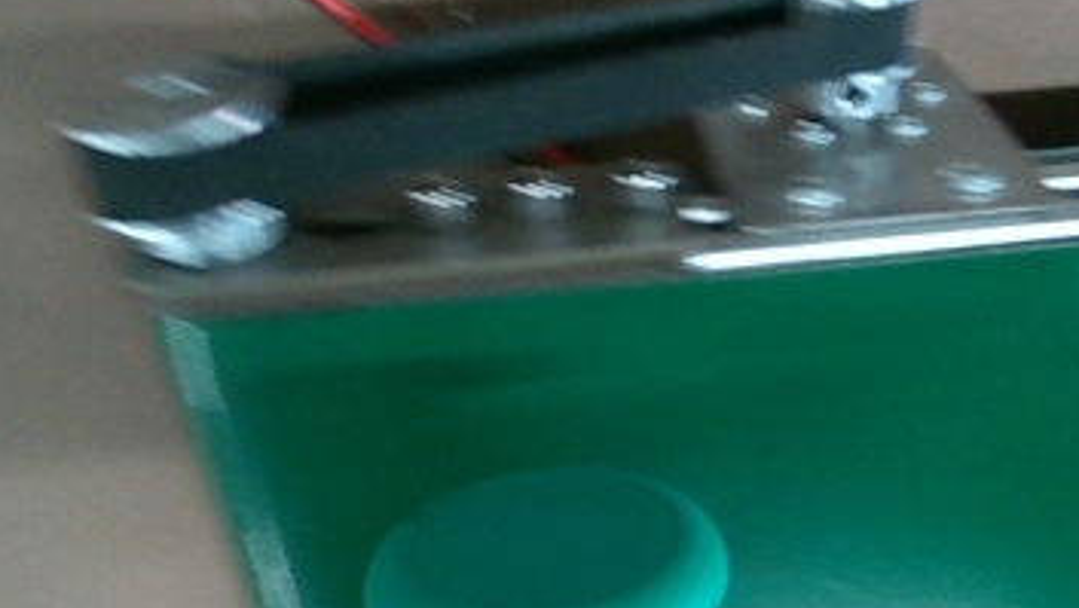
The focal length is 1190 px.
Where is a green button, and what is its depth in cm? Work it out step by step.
Position in the image: (548, 575)
Endpoints: (364, 594), (726, 561)
Apparent span = √((726 - 364)² + (594 - 561)²) = 364 px
Physical span ≈ 3.9 cm
Distance from the camera = focal length × physical span / apparent span = 1190 × 3.9 / 364 = 12.8 cm
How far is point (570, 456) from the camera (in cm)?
18.5
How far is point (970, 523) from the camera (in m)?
0.20
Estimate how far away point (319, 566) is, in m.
0.19
